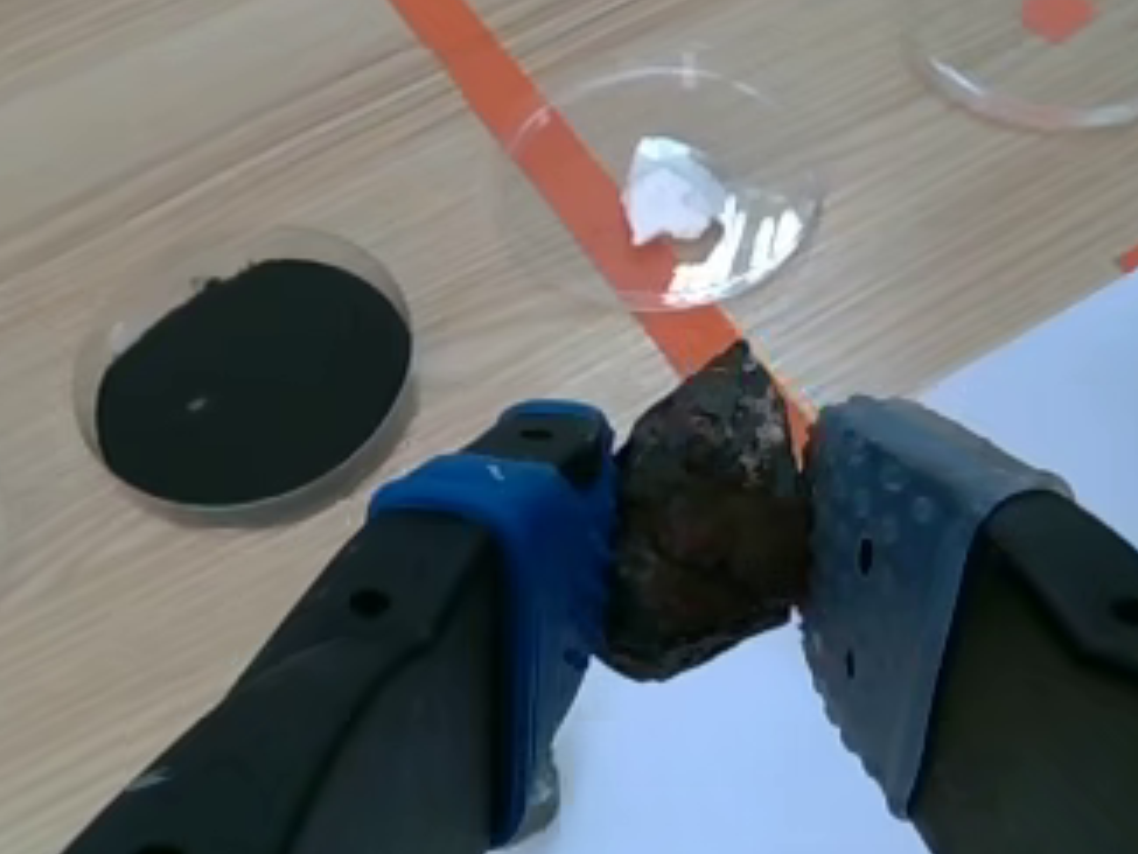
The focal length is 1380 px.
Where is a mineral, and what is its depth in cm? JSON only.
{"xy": [705, 565], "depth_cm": 13.3}
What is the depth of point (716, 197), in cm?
36.7
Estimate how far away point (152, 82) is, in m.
0.415
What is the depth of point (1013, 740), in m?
0.104
